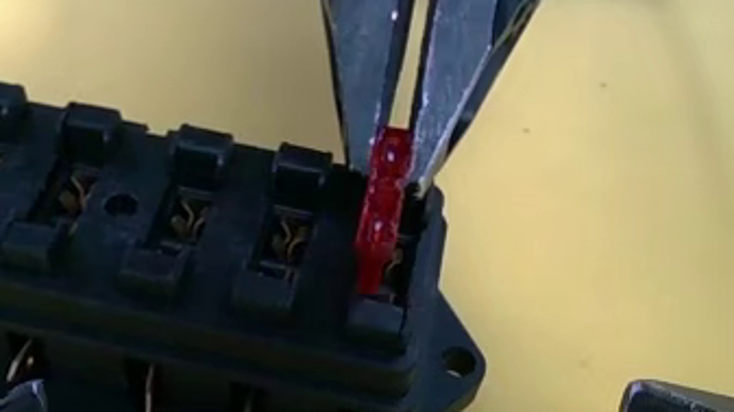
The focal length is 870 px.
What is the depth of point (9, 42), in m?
0.181
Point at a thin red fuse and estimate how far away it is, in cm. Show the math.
Position in the image: (375, 243)
Edge pixels: (367, 292), (395, 129)
Size in pixels = √((395 - 367)² + (292 - 129)²) = 165 px
Actual size ≈ 2.2 cm
Distance = focal length × actual size / size in pixels = 870 × 2.2 / 165 = 11.6 cm
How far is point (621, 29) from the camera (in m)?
0.200
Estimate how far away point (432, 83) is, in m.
0.117
